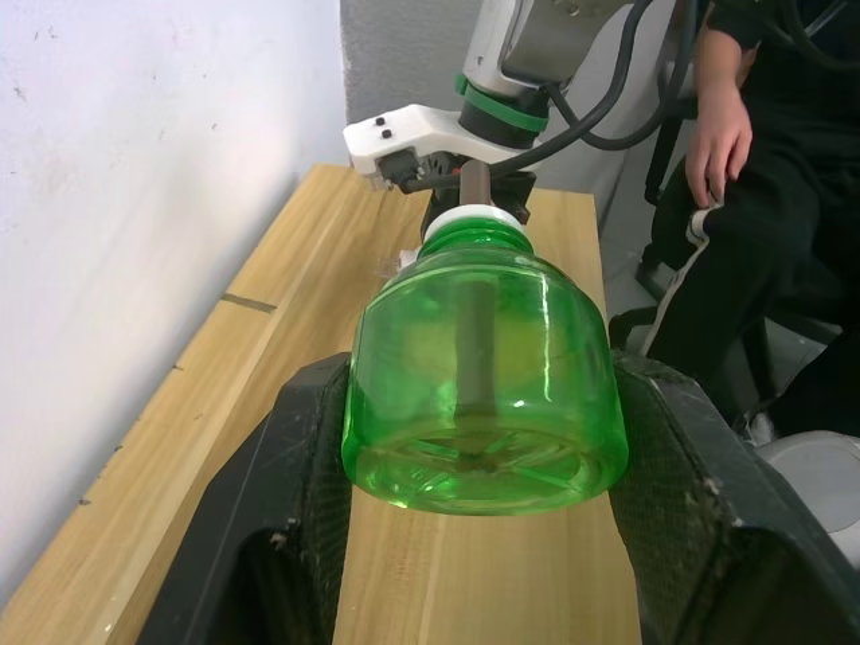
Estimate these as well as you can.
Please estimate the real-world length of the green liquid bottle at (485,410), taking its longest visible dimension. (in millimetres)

58 millimetres

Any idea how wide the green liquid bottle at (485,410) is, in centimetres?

4 centimetres

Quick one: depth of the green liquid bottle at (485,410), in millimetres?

68 millimetres

